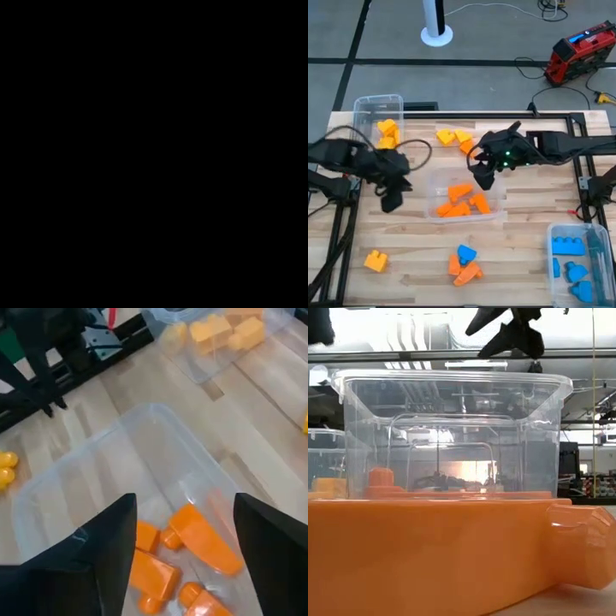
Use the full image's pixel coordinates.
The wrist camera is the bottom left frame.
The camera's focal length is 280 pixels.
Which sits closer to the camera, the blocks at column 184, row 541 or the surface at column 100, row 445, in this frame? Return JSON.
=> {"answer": "surface at column 100, row 445"}
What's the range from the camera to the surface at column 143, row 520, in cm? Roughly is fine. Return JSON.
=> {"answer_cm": 39}
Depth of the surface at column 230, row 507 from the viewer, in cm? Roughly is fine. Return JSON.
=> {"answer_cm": 36}
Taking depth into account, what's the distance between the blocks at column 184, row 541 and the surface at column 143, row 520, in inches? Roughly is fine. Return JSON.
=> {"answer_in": 3}
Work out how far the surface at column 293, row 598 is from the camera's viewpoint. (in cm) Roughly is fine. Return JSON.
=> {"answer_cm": 7}
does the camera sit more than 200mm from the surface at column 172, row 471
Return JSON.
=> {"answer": true}
